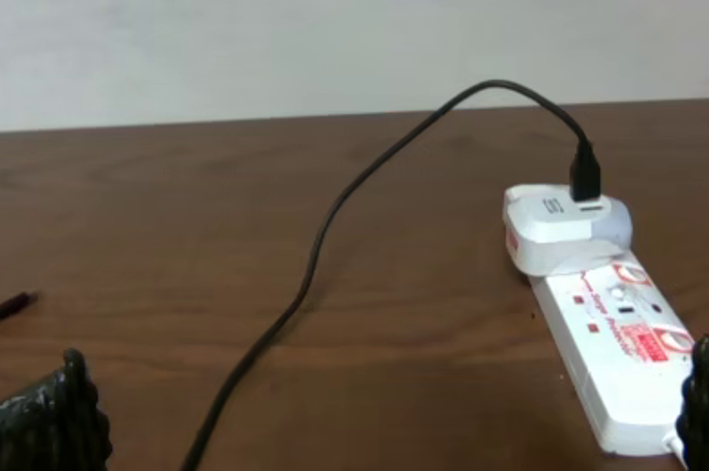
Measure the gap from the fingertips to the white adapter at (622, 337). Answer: About 23.9 cm
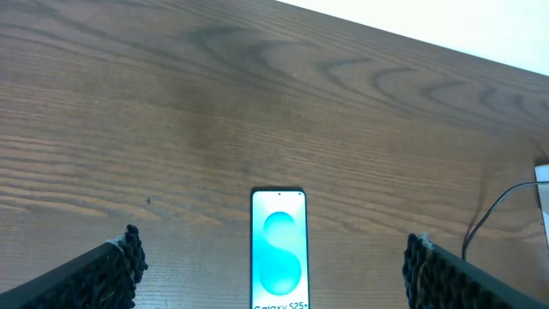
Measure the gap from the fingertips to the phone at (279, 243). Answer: About 27.1 cm
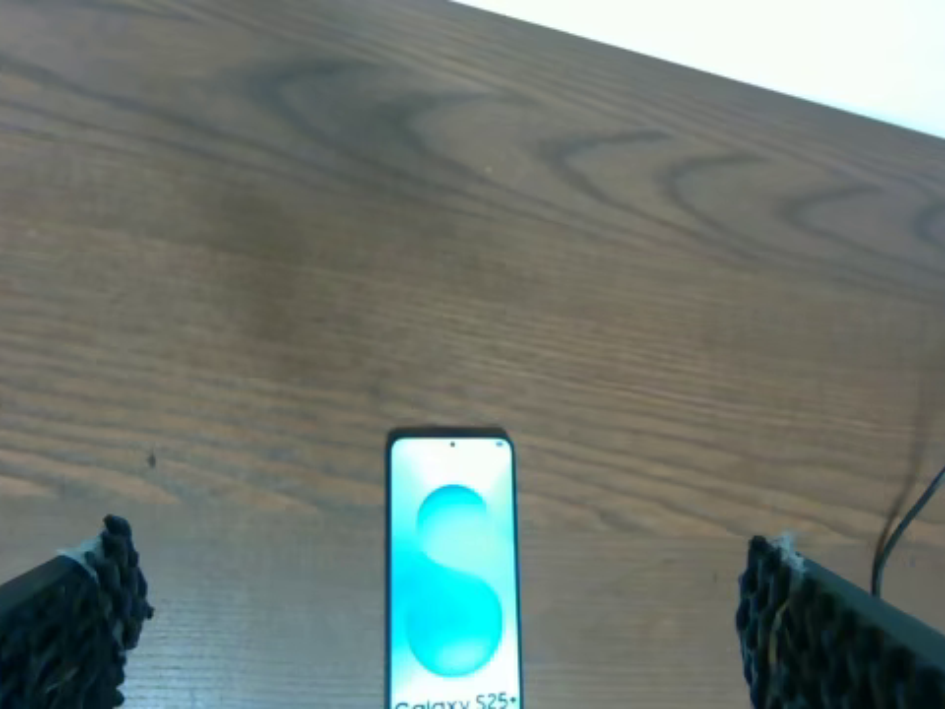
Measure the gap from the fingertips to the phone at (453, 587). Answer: About 27.2 cm
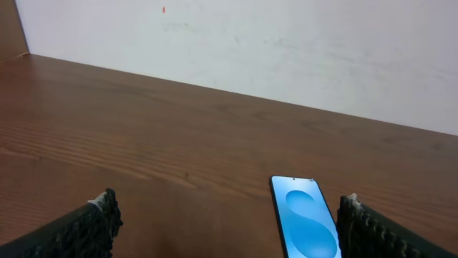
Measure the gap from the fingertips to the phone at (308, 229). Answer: About 22.6 cm
